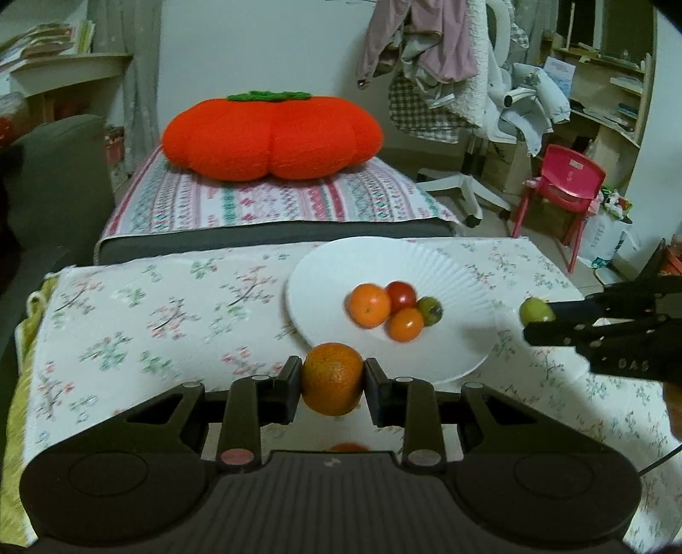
Depth comparison between point [491, 268] and the flowered white tablecloth at [141, 324]: which is farther?
Point [491, 268]
Compute the norm of the vector from the flowered white tablecloth at [141, 324] to point [147, 210].
17.2 centimetres
For this image, determine the depth of point [385, 300].
30.1 centimetres
From where this photo was taken, how far away is point [147, 210]?
36.1 centimetres
Is the distance from the camera to point [253, 390] smaller than the distance from the camera to point [163, 370]?
Yes
Find the real distance, not the image one, between point [529, 151] and point [255, 39].
149.2 centimetres
How far is it from point [253, 390] over to point [163, 370]?
19.8 centimetres
How much distance separates the camera from point [255, 39]?
129.4 centimetres
